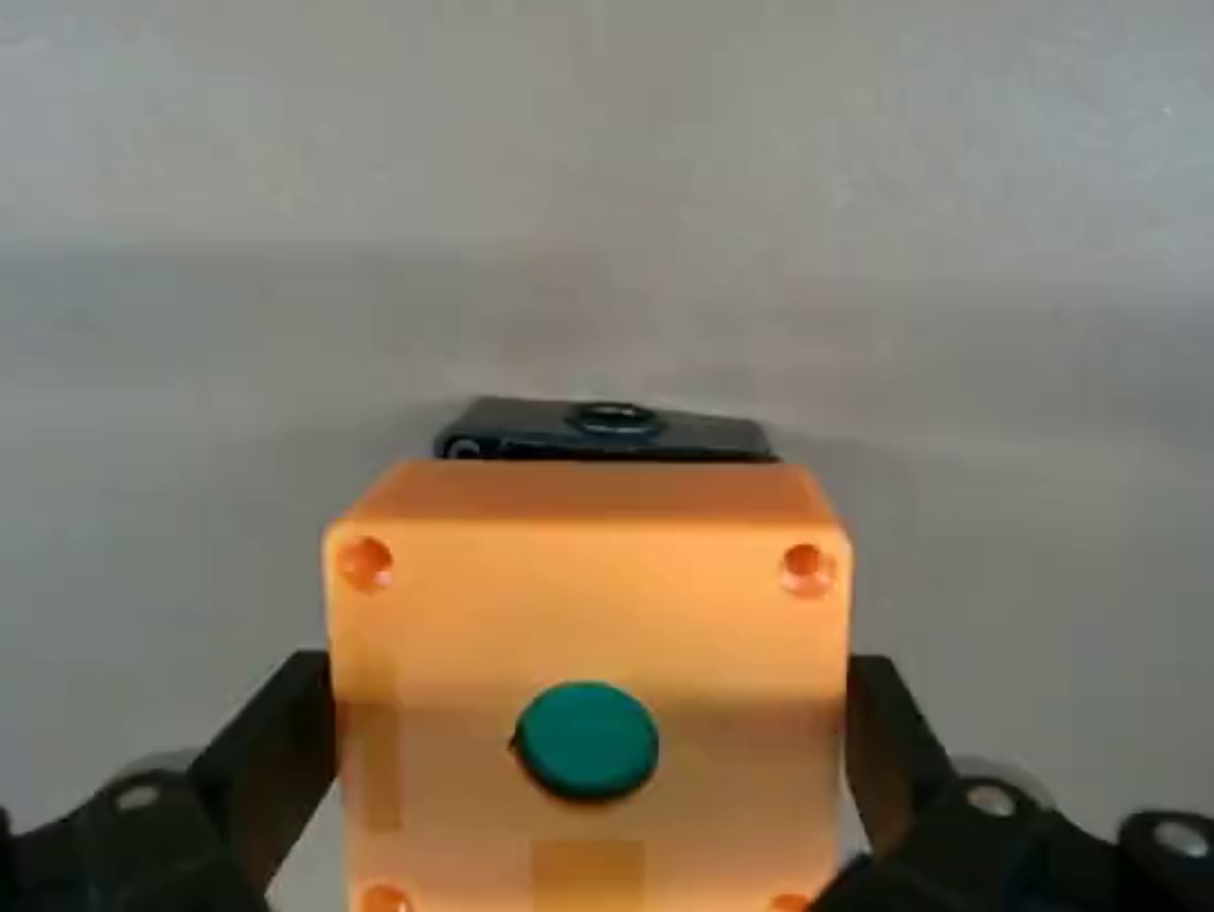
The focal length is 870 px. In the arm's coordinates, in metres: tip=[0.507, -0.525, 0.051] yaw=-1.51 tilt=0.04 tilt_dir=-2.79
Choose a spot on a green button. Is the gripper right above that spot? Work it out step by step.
Green button: pixel (590, 740)
Where the gripper would land: (598, 668)
Gap right in the picture ≈ 0.000 m
Gap up in the picture ≈ 0.002 m
Picture right, in the arm's axes = (cos(yaw), sin(yaw)) = (cos(-1.51), sin(-1.51)) = (0.061, -0.998)
Picture up, in the arm's axes = (-sin(yaw), cos(yaw)) = (0.998, 0.061)
Move = gap right × picture right + gap up × picture up = 0.000 × (0.061, -0.998) + 0.002 × (0.998, 0.061) = (0.002, 0.000) m
Target = tip + move = (0.507, -0.525) + (0.002, 0.000) = (0.509, -0.525) m
Distance to move = √(0.002² + 0.000²) = 0.002 m
Lined up (within 0.02 m)? 0.002 < 0.02, so yes
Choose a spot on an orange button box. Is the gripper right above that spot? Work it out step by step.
Orange button box: pixel (585, 554)
Where the gripper would land: (598, 668)
Gap right in the picture ≈ 0.000 m
Gap up in the picture ≈ 0.031 m
Picture right, in the arm's axes = (cos(yaw), sin(yaw)) = (cos(-1.51), sin(-1.51)) = (0.061, -0.998)
Picture up, in the arm's axes = (-sin(yaw), cos(yaw)) = (0.998, 0.061)
Move = gap right × picture right + gap up × picture up = 0.000 × (0.061, -0.998) + 0.031 × (0.998, 0.061) = (0.031, 0.002) m
Target = tip + move = (0.507, -0.525) + (0.031, 0.002) = (0.538, -0.523) m
Distance to move = √(0.031² + 0.002²) = 0.031 m
Lined up (within 0.02 m)? 0.031 ≥ 0.02, so no
